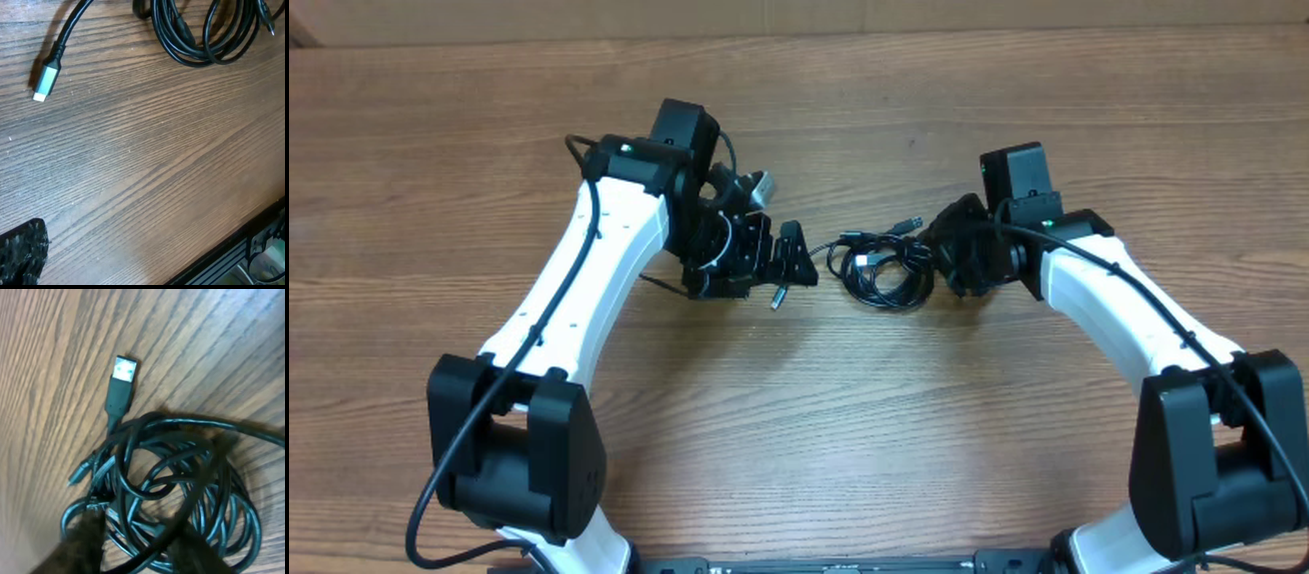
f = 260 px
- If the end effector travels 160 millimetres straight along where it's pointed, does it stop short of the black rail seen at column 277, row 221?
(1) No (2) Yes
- 2
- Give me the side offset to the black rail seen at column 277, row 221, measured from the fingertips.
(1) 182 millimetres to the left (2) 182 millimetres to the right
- 2
